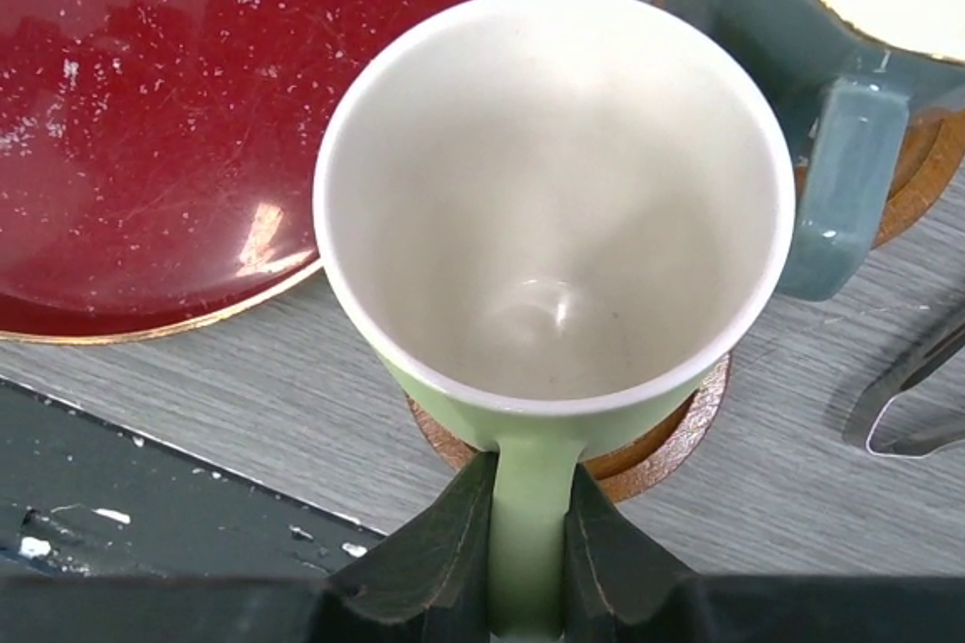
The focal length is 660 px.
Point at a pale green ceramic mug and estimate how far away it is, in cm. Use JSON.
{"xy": [554, 249], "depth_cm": 17.0}
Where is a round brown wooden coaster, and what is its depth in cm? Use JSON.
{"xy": [663, 447], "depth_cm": 21.4}
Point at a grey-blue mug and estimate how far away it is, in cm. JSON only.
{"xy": [839, 148], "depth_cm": 11.1}
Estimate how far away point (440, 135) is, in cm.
13.2
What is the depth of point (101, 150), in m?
0.22
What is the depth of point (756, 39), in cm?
12.1
